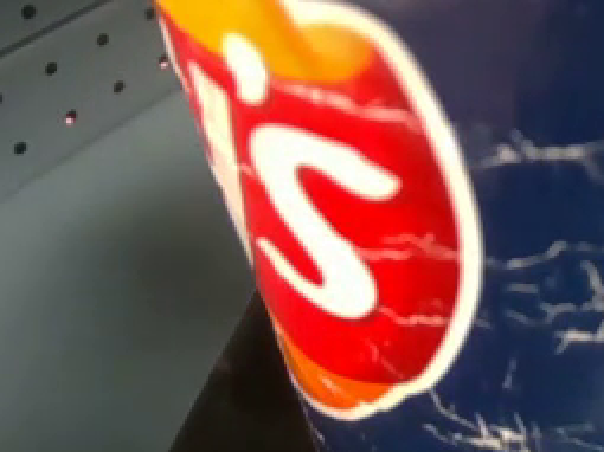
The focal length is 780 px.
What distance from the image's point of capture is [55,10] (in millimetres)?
321

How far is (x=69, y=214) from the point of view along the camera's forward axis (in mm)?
339

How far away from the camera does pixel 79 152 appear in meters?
0.358

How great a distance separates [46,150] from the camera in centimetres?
34.4

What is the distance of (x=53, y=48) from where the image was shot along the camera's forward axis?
12.87 inches
